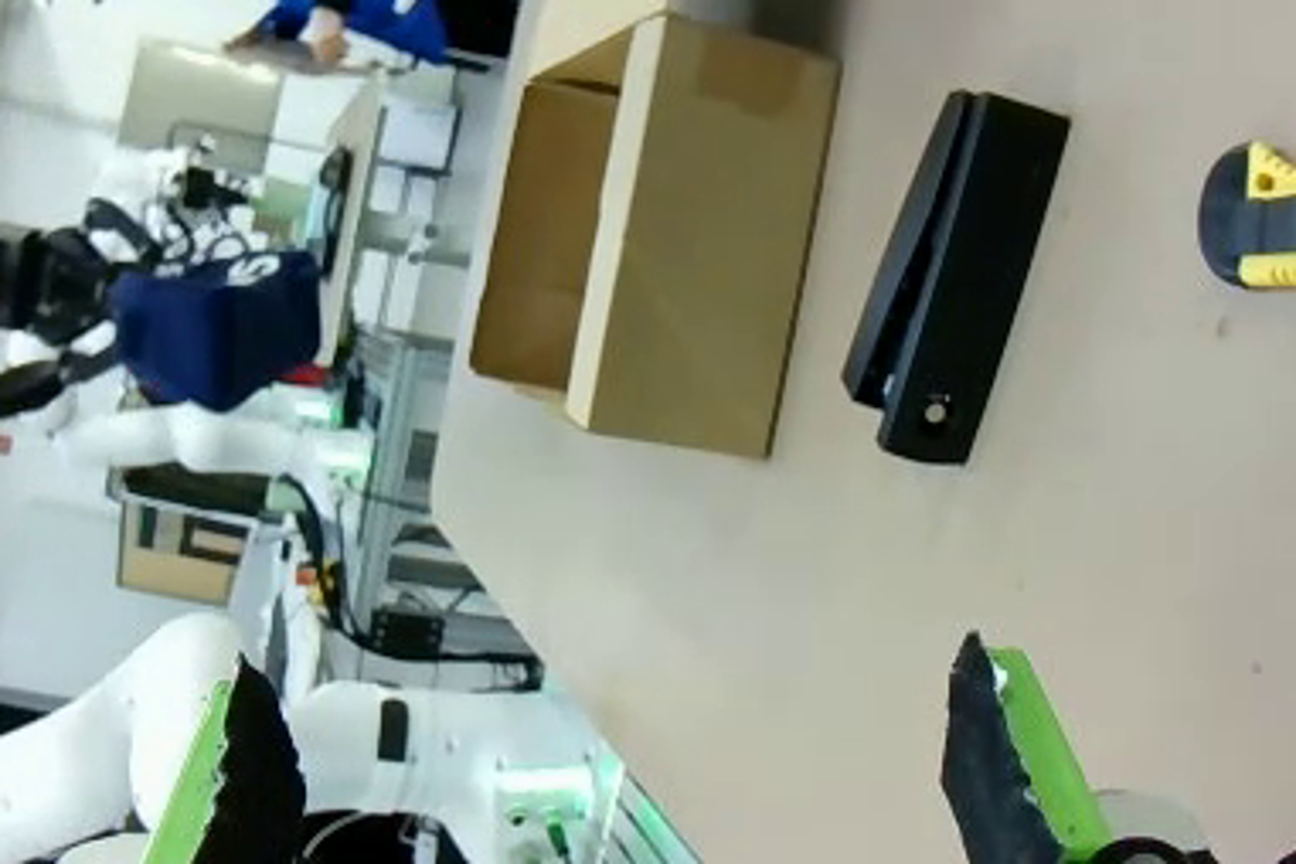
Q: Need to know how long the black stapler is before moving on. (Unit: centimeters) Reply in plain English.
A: The longest visible dimension of the black stapler is 12.0 cm.
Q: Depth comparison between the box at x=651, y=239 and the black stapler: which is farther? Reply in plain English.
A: Of the box at x=651, y=239 and the black stapler, the more remote from the camera is the box.
